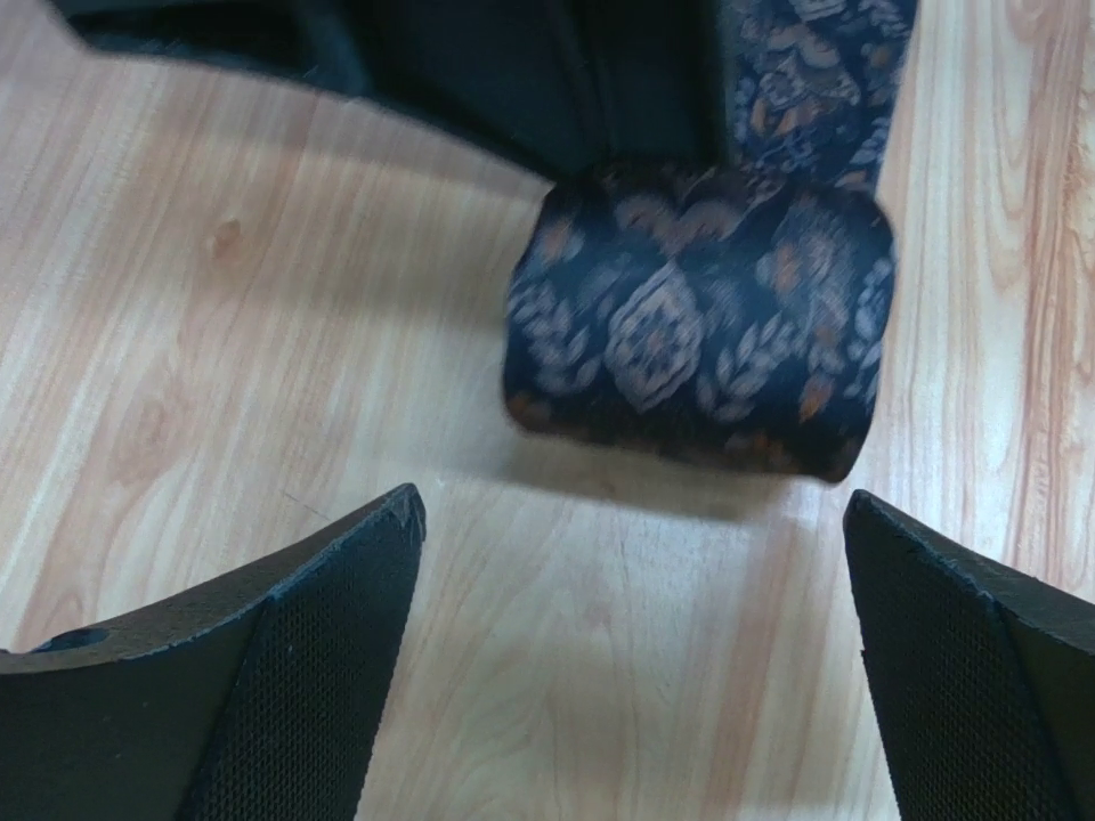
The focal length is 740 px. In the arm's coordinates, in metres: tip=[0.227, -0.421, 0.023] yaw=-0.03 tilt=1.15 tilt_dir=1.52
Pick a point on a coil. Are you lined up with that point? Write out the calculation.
Coil: pixel (697, 325)
Where the gripper would land if lowered straight down: (627, 520)
Gap right in the image ≈ 0.007 m
Gap up in the image ≈ 0.023 m
Image right, in the arm's axes = (cos(yaw), sin(yaw)) = (cos(-0.03), sin(-0.03)) = (1.000, -0.030)
Image up, in the arm's axes = (-sin(yaw), cos(yaw)) = (0.030, 1.000)
Move = gap right * image right + gap up * image up = 0.007 * (1.000, -0.030) + 0.023 * (0.030, 1.000) = (0.008, 0.023) m
Target = tip + move = (0.227, -0.421) + (0.008, 0.023) = (0.235, -0.398) m
Length of the move = sqrt(0.008^2 + 0.023^2) = 0.024 m
Lined up (within 0.02 m)? 0.024 >= 0.02, so no
